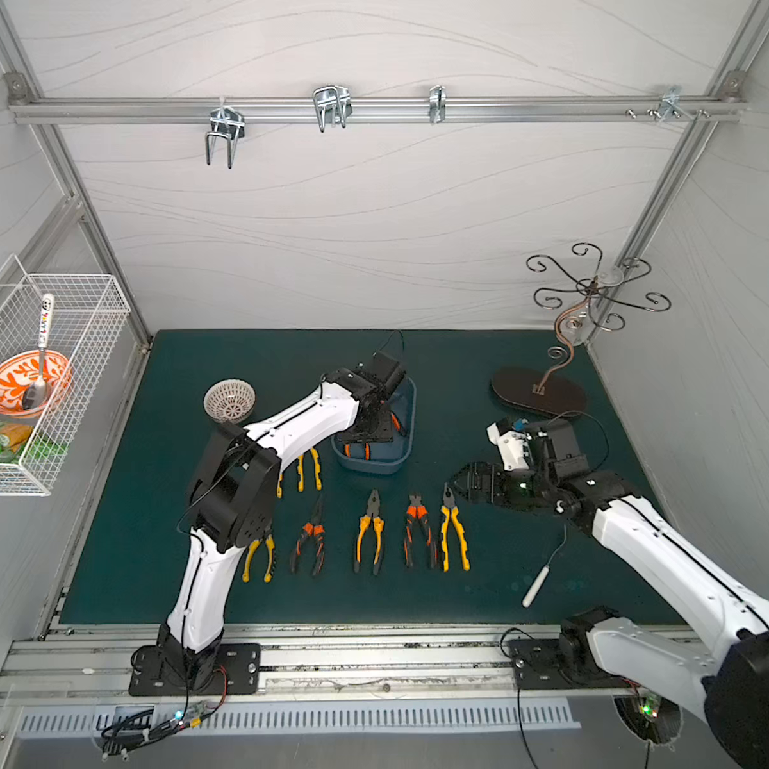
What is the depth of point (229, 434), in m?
0.558
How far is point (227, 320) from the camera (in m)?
1.247
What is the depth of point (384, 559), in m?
0.864
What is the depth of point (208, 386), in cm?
105.0
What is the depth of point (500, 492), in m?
0.738
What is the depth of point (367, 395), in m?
0.694
